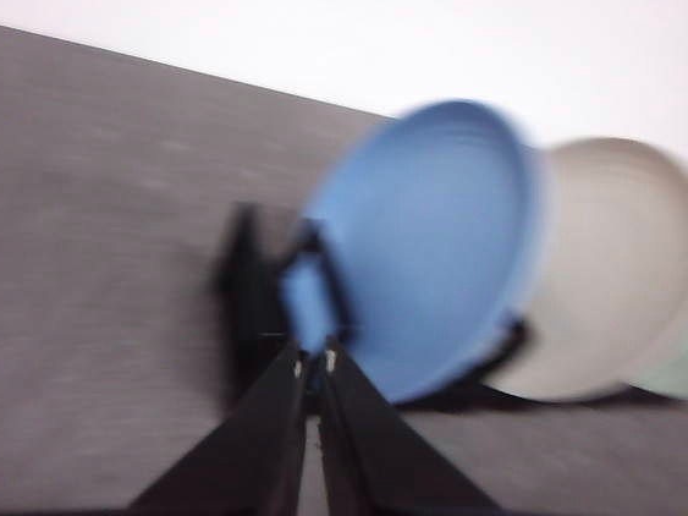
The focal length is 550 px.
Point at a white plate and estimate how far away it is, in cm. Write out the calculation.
Location: (615, 273)
Edge pixels: (576, 396), (640, 143)
Apparent size = sqrt((640 - 576)^2 + (396 - 143)^2) = 261 px
True size ≈ 18.5 cm
Depth = focal length * true size / apparent size = 550 * 18.5 / 261 = 39.0 cm
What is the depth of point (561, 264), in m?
0.429
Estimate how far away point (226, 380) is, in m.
0.352
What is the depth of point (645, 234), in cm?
39.3
